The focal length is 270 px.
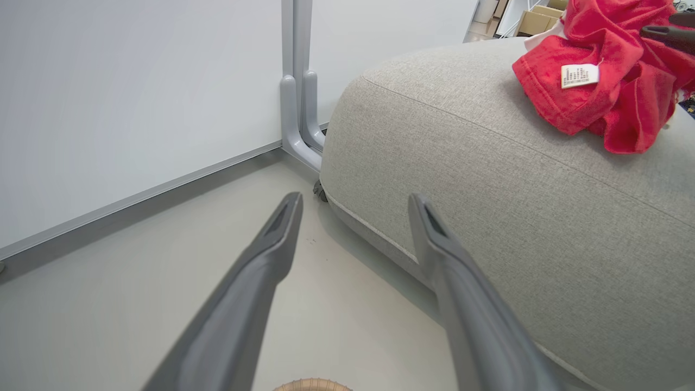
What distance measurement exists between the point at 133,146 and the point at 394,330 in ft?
1.711

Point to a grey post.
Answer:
[291,81]

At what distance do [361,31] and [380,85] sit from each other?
1.367 ft

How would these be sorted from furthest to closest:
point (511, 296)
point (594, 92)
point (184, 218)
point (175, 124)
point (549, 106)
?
point (184, 218) > point (175, 124) > point (511, 296) > point (549, 106) > point (594, 92)

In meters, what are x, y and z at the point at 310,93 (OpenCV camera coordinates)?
(-0.093, -0.227, 0.655)

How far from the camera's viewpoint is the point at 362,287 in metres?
0.478

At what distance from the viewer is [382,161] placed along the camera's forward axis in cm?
36.7

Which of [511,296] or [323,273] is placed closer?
[511,296]

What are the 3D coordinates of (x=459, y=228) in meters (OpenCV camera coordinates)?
(0.138, 0.053, 0.328)

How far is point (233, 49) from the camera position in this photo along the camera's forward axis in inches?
18.52

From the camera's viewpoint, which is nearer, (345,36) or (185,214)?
(185,214)

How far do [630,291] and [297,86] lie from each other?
648mm

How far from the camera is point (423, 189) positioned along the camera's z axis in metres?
0.340

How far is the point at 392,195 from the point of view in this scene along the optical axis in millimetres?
377

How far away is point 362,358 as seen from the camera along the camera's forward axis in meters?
0.389

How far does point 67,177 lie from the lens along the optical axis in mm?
371

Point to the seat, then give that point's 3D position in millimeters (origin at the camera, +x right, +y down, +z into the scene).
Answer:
(488, 179), at (155, -7, 292)

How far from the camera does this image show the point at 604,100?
234mm

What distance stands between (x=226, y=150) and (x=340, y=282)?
0.360m
